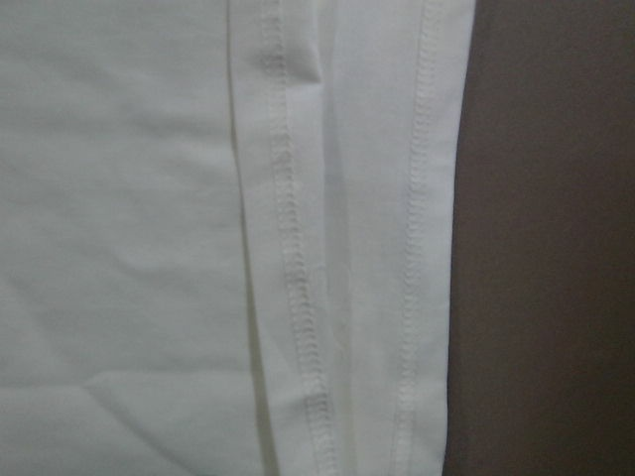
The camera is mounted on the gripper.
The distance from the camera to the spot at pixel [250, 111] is 6.3 inches.
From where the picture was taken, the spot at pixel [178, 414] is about 6.3 inches away.
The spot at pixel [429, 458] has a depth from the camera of 6.8 inches.
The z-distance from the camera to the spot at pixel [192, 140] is 6.2 inches.
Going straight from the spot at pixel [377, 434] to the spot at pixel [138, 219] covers 4.6 inches.
